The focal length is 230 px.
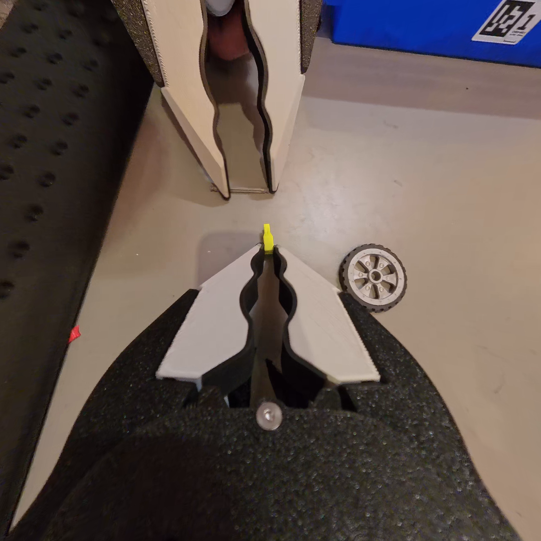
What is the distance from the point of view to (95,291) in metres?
0.141

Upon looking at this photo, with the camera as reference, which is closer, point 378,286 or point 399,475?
point 399,475

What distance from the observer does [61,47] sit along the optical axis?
15.3 cm

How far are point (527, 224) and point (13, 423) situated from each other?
1.149ft

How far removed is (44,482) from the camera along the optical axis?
118 millimetres

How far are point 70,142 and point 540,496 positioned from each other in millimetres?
355

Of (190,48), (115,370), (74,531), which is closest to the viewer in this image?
(74,531)

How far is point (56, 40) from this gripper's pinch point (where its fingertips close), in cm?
20.2

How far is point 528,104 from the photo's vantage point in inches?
7.99

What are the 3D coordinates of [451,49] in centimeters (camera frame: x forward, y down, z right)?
(20.1, -19.6, 16.0)

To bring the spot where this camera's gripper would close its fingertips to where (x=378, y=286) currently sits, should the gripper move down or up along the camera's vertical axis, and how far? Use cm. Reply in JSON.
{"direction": "down", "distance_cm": 2.5}

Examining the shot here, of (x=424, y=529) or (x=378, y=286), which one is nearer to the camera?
(x=424, y=529)

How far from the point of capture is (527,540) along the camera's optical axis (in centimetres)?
13.0

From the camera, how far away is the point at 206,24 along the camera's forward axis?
10.4 centimetres

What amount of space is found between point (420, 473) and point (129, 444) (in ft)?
0.188

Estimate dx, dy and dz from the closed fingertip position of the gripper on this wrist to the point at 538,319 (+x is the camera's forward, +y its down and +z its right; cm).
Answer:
(0.7, 4.9, 18.8)

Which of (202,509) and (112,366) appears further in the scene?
(112,366)

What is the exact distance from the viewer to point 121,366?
65 mm

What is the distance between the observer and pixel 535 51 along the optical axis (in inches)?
7.85

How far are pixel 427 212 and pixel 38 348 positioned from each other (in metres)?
0.261

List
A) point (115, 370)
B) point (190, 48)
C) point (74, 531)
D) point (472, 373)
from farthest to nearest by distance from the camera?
point (472, 373) → point (190, 48) → point (115, 370) → point (74, 531)

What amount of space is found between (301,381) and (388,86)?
0.810 feet

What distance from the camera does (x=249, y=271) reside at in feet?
0.349

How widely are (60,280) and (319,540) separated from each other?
0.159 meters

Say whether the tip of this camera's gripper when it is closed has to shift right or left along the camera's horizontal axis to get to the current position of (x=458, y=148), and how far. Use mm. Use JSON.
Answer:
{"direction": "right", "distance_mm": 154}

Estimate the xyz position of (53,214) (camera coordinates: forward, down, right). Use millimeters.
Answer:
(130, -32, -124)

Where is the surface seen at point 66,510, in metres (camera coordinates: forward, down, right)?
(0.039, 0.041, -0.035)
